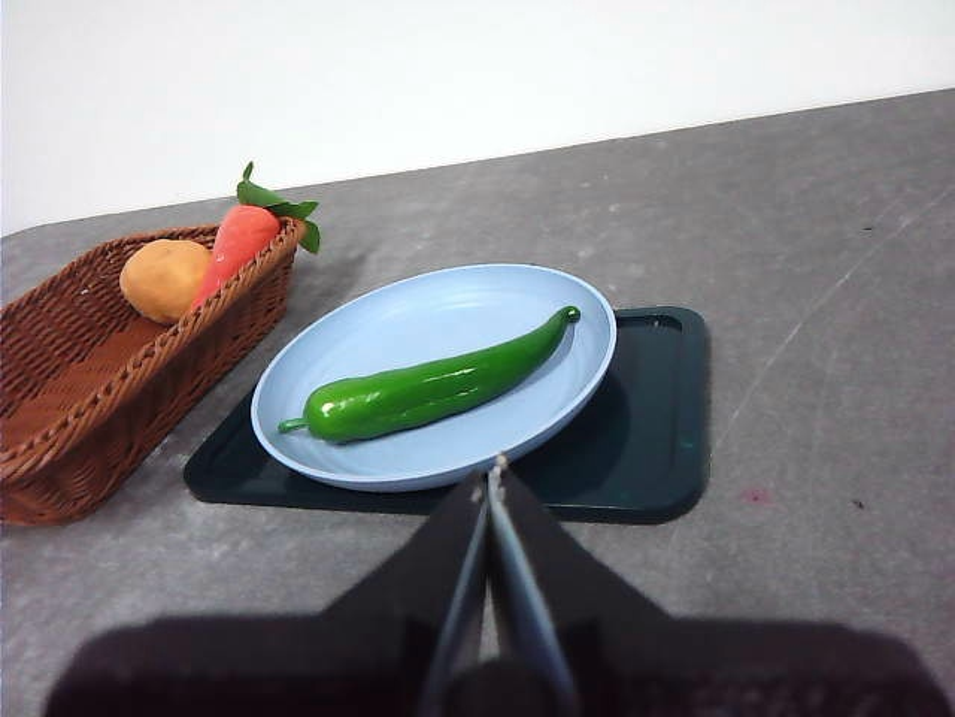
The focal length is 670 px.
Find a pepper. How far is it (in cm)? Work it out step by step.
Position in the image: (431, 383)
Edge pixels: (426, 362), (444, 417)
Size in pixels = sqrt((444 - 426)^2 + (417 - 362)^2) = 58 px
True size: about 3.0 cm
Depth = focal length * true size / size in pixels = 670 * 3.0 / 58 = 34.7 cm
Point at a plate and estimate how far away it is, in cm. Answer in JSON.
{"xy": [388, 336], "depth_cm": 42.9}
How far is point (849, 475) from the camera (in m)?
0.28
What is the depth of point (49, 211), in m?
0.91
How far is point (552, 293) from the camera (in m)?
0.41
